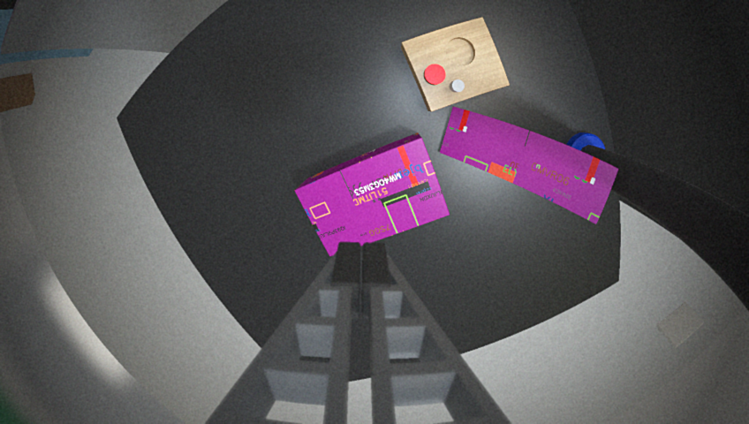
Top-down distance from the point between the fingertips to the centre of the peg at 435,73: 4.6 inches
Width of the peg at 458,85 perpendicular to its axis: 0.6 inches
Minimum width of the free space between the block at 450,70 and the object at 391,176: 1.4 inches
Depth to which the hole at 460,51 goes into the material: 0.4 inches
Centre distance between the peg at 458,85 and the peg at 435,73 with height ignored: 1.2 inches
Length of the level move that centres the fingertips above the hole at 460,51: 6.6 inches
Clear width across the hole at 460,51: 1.6 inches
